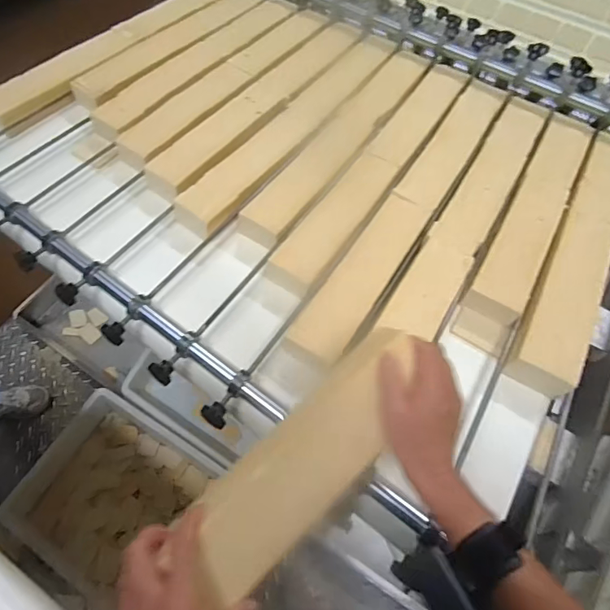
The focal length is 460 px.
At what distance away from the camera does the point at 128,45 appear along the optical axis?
3.036ft

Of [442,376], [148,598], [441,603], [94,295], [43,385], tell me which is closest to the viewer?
[148,598]

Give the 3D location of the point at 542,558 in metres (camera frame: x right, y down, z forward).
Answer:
(0.274, 0.294, 0.608)

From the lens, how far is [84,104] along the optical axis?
2.878ft

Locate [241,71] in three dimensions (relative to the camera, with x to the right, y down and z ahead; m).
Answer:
(-0.138, -0.499, 0.929)

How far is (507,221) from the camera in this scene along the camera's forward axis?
2.651ft

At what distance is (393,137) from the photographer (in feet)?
2.848

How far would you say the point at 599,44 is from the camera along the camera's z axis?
1.287m

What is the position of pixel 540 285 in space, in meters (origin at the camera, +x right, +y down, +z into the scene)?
(0.350, -0.033, 0.738)

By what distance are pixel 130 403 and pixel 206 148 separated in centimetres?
90.3

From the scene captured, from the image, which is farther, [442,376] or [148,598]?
[442,376]

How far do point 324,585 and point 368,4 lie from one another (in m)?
1.522

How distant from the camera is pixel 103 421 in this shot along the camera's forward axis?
4.461 feet

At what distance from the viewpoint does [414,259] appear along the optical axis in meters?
0.734

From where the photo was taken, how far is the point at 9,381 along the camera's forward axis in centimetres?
147.2

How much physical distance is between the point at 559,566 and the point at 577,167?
659mm

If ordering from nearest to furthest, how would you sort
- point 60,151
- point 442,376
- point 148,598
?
point 148,598, point 442,376, point 60,151

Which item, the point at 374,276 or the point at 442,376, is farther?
the point at 374,276

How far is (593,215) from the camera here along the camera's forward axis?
815 millimetres

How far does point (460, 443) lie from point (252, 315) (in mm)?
327

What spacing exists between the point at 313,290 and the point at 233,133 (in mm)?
370

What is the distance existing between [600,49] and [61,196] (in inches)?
56.60

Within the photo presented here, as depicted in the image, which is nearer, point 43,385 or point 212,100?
point 212,100
